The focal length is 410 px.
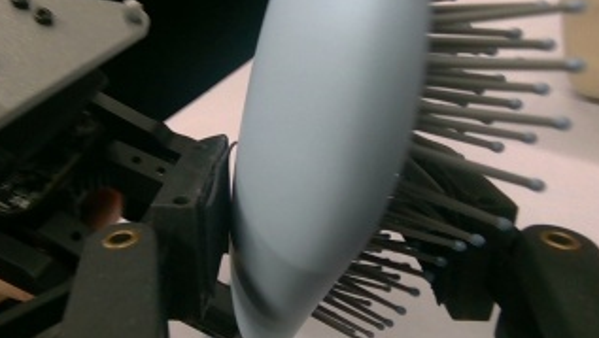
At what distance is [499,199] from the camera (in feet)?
0.264

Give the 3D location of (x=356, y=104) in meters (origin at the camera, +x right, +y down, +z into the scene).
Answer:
(0.008, -0.009, 0.055)

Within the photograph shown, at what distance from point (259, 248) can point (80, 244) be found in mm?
83

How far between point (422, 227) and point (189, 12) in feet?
3.715

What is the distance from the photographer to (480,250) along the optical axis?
7.9 centimetres

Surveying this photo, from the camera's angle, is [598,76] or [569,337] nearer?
[569,337]

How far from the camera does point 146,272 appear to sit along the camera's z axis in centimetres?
6.1

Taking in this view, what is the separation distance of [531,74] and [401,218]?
277mm

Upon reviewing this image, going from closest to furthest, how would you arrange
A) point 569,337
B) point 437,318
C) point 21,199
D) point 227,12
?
point 569,337 → point 21,199 → point 437,318 → point 227,12

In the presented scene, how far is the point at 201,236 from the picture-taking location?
0.074m

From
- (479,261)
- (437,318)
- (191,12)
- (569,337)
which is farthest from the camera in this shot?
(191,12)

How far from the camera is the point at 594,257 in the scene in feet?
0.221

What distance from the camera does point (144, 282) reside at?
5.9cm

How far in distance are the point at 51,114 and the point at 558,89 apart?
11.73 inches

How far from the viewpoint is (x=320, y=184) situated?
6.2 centimetres

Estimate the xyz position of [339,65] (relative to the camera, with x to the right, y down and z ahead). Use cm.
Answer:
(0.5, -1.4, 5.5)

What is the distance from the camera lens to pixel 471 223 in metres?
0.079

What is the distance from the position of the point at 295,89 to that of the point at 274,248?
0.029 meters

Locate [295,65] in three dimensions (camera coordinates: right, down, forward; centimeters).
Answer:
(-0.1, -1.5, 5.9)

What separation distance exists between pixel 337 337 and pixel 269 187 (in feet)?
0.543

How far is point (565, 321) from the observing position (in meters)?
0.056

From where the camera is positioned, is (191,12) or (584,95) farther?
(191,12)

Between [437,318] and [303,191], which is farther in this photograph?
[437,318]
